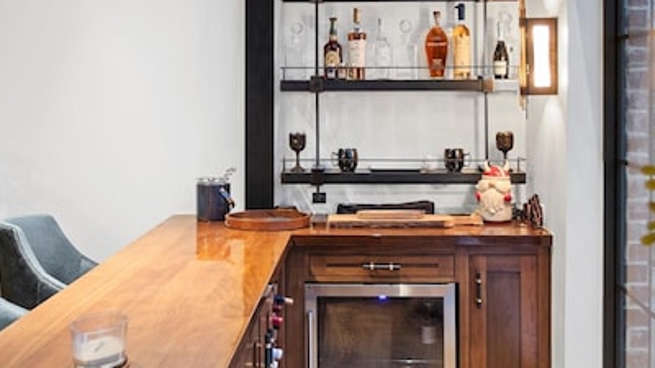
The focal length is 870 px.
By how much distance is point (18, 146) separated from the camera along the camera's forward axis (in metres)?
4.35

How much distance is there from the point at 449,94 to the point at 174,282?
214 centimetres

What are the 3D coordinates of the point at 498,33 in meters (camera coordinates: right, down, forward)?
(0.83, -0.73, 4.17)

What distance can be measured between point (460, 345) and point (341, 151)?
106 cm

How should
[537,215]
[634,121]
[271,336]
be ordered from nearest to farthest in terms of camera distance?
[271,336], [634,121], [537,215]

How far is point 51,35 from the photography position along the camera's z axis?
4313 millimetres

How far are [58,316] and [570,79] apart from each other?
2157mm

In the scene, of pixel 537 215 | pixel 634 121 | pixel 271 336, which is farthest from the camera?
pixel 537 215

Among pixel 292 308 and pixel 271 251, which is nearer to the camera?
pixel 271 251

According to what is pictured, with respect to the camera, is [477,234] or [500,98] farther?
[500,98]

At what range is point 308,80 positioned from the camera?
161 inches

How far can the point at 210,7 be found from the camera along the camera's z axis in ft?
14.1

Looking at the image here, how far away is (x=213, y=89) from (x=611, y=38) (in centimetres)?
195

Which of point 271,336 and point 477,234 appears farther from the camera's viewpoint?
point 477,234

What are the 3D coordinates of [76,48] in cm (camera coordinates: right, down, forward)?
(-126, -68, 431)

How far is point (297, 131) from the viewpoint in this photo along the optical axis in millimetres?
4244

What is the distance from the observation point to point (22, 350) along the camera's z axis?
1753 mm

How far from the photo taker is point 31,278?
11.9 feet

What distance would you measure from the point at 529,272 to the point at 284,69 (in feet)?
5.06

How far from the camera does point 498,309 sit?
357cm

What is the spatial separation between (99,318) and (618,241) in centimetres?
231

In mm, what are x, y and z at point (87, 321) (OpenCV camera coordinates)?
(-433, 248, 1572)

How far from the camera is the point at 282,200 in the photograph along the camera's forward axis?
4273 millimetres
